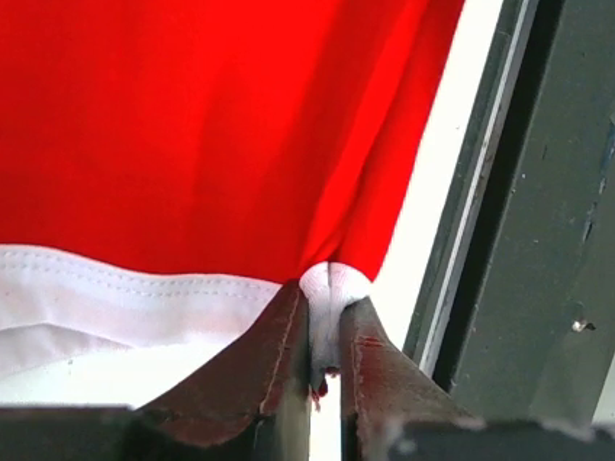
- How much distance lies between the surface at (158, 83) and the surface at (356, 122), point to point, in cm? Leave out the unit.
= 5.4
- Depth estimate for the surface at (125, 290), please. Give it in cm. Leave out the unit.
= 16.7
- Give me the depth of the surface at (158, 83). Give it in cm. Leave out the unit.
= 15.7
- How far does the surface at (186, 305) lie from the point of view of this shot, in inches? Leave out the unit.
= 6.9
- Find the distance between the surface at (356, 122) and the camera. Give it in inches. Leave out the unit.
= 6.9
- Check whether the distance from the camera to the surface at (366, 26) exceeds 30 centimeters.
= no
